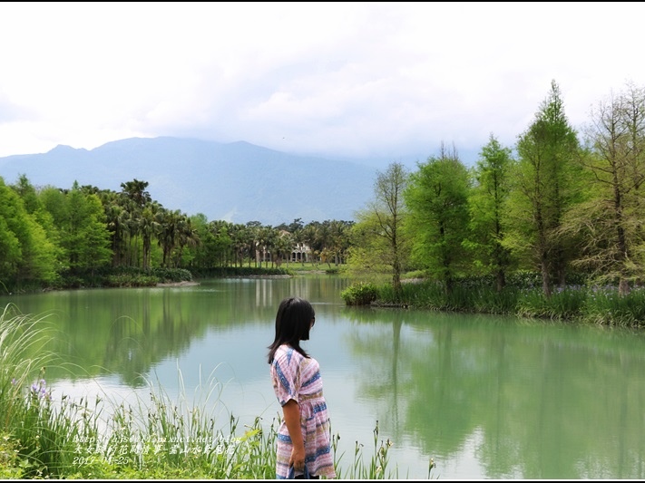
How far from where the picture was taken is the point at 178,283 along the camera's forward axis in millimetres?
56999

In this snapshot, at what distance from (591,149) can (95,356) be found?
26.2 m

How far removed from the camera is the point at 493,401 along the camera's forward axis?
10454mm

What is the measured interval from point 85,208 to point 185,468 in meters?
48.6

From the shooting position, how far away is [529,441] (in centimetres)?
810

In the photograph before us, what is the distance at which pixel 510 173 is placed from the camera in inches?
988

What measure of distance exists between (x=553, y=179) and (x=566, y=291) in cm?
449

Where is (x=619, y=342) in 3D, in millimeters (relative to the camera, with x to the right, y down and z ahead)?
(8097, 2774, 16685)

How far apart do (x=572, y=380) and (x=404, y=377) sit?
3336 mm

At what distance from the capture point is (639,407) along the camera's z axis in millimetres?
9988

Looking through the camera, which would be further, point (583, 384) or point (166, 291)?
point (166, 291)

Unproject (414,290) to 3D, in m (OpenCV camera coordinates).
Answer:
(4.30, 2.30, 28.71)

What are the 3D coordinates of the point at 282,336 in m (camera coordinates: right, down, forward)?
(-0.22, 0.53, 3.40)

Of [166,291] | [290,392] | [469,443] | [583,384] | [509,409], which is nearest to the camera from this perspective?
[290,392]

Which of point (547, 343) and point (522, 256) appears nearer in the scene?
point (547, 343)

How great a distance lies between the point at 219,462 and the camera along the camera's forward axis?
5.04 metres

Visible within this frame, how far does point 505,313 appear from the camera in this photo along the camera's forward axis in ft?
81.0

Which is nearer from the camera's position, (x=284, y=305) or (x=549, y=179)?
(x=284, y=305)

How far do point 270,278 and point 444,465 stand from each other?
72.1 metres

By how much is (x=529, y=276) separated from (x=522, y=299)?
505cm

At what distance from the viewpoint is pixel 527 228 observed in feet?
80.9

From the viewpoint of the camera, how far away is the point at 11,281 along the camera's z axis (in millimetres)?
37449

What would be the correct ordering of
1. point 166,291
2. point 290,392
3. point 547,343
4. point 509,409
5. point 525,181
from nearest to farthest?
point 290,392 < point 509,409 < point 547,343 < point 525,181 < point 166,291
